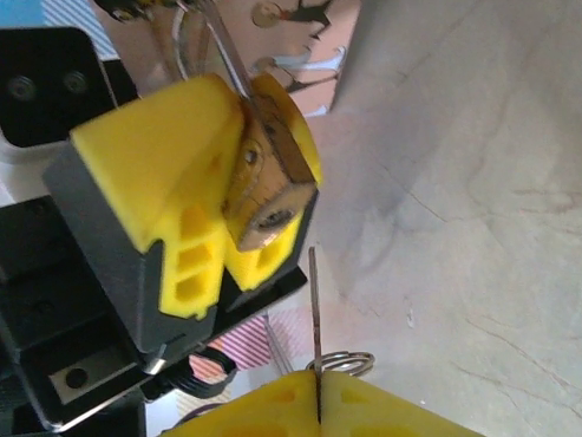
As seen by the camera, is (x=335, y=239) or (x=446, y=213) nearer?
(x=446, y=213)

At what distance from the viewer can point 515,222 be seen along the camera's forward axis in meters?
0.11

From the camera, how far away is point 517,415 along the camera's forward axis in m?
0.12

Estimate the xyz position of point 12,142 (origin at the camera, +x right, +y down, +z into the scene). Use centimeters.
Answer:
(-9.1, -2.5, 15.5)

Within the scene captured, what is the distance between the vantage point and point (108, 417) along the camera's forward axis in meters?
0.24

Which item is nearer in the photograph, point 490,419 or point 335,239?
point 490,419

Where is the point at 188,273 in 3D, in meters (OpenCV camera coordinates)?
(-0.026, 0.014, 0.118)

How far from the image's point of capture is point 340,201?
0.827ft

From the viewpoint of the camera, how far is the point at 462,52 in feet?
0.40

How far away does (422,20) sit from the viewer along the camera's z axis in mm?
141

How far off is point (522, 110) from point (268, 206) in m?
0.06

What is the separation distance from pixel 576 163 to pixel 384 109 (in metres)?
0.10

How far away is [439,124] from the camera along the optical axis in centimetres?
14.0

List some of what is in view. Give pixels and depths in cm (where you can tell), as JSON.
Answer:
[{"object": "padlock", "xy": [275, 167], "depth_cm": 9.9}, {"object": "key", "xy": [314, 302]}]

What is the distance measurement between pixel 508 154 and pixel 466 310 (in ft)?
0.17

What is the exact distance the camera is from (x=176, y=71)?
0.15 meters

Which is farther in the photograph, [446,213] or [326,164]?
[326,164]

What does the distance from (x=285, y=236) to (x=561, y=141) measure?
7.9cm
